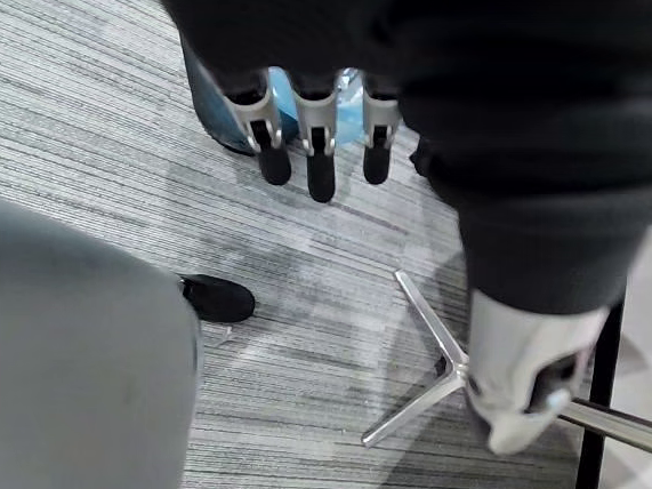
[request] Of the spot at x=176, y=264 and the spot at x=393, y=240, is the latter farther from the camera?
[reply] Yes
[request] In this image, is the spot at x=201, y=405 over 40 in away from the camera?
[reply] No
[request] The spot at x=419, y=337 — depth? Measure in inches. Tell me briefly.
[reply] Roughly 26.3 in from the viewpoint.
